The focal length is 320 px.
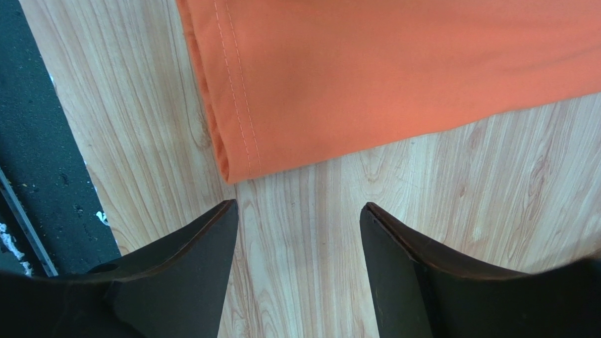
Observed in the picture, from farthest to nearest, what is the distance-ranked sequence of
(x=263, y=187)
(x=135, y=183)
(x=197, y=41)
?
(x=263, y=187) > (x=135, y=183) > (x=197, y=41)

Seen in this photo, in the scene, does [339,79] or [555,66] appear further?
[555,66]

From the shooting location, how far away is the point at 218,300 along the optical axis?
11.8cm

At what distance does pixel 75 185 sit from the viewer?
168mm

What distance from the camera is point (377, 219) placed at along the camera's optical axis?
0.387 ft

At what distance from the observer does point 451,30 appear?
19.8 centimetres

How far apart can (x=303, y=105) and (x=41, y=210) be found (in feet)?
0.491

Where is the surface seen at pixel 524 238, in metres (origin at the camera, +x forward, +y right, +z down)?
(0.358, 0.253, 0.079)

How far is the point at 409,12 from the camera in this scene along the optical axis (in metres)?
0.181

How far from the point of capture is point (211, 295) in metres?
0.109

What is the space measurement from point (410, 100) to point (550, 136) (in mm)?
189

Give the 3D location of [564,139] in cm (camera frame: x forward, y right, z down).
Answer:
(30.7, 25.5, -2.9)

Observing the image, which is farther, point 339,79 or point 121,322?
point 339,79

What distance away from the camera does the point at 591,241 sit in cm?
43.6

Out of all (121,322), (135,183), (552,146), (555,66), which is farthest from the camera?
(552,146)

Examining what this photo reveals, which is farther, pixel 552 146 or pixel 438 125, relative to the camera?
pixel 552 146

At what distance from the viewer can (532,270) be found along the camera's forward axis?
401 mm

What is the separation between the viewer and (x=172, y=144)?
0.535ft

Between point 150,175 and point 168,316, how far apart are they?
107mm

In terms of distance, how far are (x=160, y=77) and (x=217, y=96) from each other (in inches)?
1.16

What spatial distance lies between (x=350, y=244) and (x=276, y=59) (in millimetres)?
153

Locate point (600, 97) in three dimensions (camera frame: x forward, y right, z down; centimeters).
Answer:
(30.3, 28.5, -6.8)

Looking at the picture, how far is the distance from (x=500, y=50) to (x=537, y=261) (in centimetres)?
30.8
